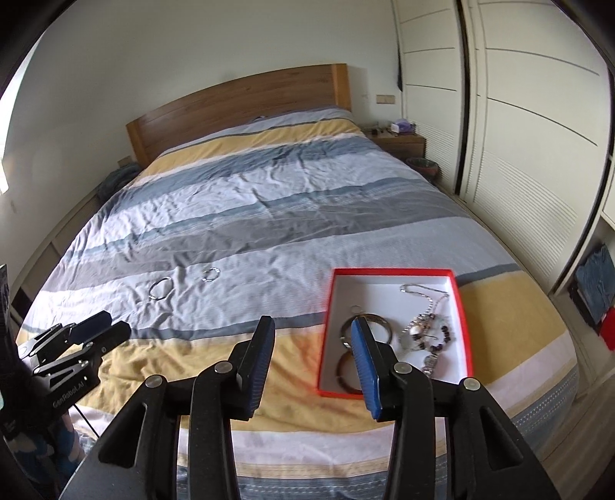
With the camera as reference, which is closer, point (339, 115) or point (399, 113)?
point (339, 115)

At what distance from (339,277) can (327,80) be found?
173.5 centimetres

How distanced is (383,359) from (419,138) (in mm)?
1879

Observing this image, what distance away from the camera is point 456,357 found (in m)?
0.282

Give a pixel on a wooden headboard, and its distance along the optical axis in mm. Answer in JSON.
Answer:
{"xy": [246, 104], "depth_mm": 1457}

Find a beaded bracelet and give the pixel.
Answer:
(427,331)

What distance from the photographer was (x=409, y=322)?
1.116ft

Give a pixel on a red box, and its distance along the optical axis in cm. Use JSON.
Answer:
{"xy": [392, 271], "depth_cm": 37.8}

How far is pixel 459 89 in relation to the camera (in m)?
0.920

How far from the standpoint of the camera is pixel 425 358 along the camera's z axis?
294 millimetres

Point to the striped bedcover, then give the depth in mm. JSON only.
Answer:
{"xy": [269, 200], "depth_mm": 699}

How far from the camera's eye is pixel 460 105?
3.226ft

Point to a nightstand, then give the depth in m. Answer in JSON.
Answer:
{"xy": [400, 140], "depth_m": 1.496}

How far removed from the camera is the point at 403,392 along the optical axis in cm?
6.2

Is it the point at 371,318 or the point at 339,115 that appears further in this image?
the point at 339,115

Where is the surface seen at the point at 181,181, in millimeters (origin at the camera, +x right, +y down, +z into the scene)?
(-670, -409, 1025)

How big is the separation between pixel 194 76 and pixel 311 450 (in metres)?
2.157

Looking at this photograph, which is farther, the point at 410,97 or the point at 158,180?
the point at 410,97

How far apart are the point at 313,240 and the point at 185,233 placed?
401 millimetres

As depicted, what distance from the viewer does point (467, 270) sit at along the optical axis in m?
0.390

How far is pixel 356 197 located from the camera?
25.65 inches

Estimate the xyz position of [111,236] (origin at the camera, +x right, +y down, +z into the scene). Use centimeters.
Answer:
(-86.1, -11.0, 73.6)
